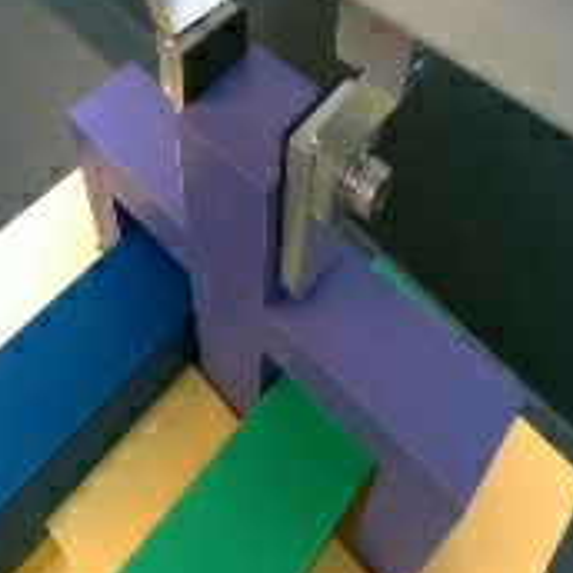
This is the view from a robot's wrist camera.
How far apart, point to point, are the spot at pixel (468, 404) and the spot at pixel (214, 31) (inches)? No need to be exact. Say it as you would aloud.
=> four inches
What depth would a depth sensor at the camera report for the spot at pixel (524, 34) (inches)? No need to be exact. Say it as you would aloud.
=> three inches
Which object has the greater depth, the spot at pixel (214, 504) or the spot at pixel (214, 31)?
=> the spot at pixel (214, 504)
Tell which is farther away: the spot at pixel (78, 68) or the spot at pixel (511, 291).
=> the spot at pixel (78, 68)
The spot at pixel (468, 404) is how far from the camera (inches)? No need to be exact. Say it as you would aloud.
=> five inches
For this image, determine the depth of the spot at pixel (334, 128). [inches] No need to be exact. Say it as you would aloud.
=> five inches
